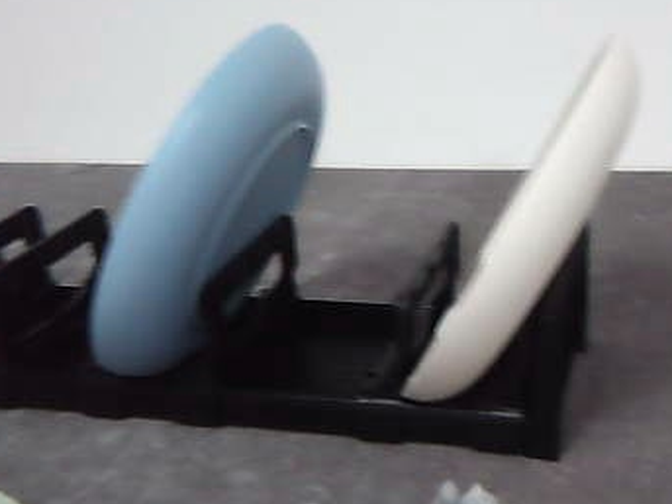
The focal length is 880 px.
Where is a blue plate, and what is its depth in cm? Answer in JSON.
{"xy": [226, 171], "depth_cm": 36.8}
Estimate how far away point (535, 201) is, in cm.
33.0
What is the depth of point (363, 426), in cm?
44.1
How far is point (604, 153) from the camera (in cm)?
33.0
